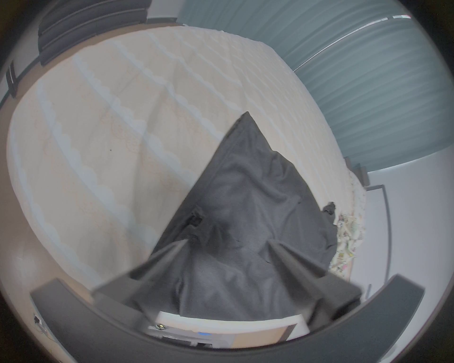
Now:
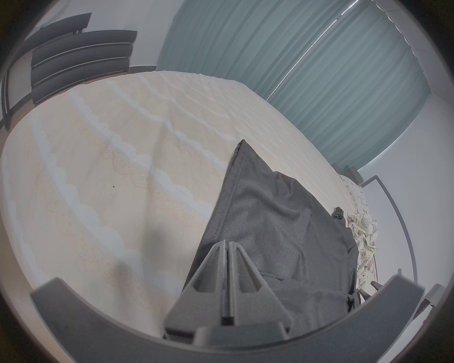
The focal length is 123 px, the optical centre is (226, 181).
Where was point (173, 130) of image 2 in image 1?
[174, 94]
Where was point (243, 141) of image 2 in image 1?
[247, 113]
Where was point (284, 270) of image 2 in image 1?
[251, 246]
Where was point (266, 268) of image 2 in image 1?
[234, 240]
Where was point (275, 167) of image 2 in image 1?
[276, 146]
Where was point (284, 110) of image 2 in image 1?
[311, 86]
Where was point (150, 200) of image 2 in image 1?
[141, 164]
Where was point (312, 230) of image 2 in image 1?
[294, 217]
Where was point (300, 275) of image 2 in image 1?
[266, 255]
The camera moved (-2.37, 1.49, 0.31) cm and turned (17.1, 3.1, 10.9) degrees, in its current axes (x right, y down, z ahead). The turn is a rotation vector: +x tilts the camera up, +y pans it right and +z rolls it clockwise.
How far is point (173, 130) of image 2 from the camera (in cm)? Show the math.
Match in image 1: (174, 94)
Lens distortion: too large to triangulate
Depth by eye: about 17.2 cm
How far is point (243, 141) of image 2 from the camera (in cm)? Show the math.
Match in image 1: (247, 113)
Lens distortion: too large to triangulate
Depth by eye: about 21.4 cm
